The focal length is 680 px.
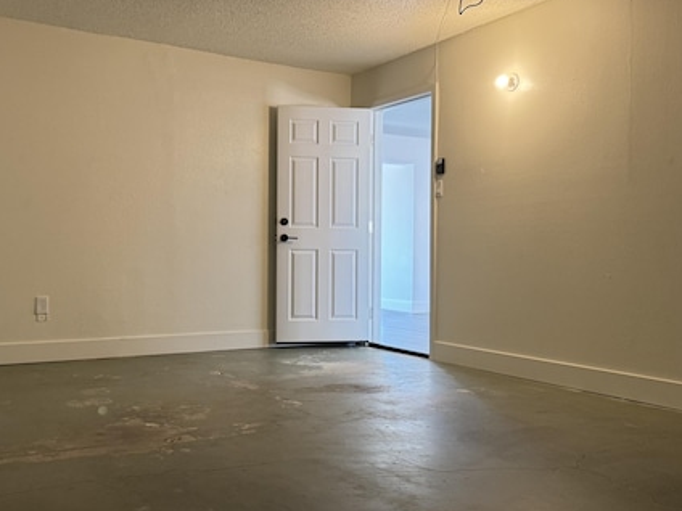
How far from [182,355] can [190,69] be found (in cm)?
233

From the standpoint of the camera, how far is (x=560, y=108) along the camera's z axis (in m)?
4.38

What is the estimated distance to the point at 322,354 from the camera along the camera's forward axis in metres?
5.54

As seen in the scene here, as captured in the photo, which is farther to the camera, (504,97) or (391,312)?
(391,312)

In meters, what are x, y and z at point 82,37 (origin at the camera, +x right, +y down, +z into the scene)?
(-1.95, -1.65, 5.00)

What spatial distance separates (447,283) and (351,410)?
1.96 m

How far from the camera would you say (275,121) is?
5.95m

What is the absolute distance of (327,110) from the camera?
5.88 metres

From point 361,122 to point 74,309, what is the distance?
2864 mm

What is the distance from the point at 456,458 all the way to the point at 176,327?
3289 mm

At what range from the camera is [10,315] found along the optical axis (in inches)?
186

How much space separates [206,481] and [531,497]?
1.10m

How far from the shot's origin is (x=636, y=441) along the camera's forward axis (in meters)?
3.04

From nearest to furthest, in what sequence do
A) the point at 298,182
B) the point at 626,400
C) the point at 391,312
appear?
the point at 626,400 → the point at 298,182 → the point at 391,312

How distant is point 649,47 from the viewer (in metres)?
3.87

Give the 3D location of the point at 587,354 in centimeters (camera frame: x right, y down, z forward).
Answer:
(148, 59, 417)

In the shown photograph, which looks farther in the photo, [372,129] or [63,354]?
[372,129]

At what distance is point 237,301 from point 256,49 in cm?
211

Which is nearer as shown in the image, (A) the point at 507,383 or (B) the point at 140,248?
(A) the point at 507,383

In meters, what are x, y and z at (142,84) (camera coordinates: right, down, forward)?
(-1.58, -1.36, 5.28)

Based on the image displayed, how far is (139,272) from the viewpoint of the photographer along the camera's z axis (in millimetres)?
5282

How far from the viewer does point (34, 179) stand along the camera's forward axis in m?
4.83

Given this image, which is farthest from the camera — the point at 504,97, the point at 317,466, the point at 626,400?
the point at 504,97
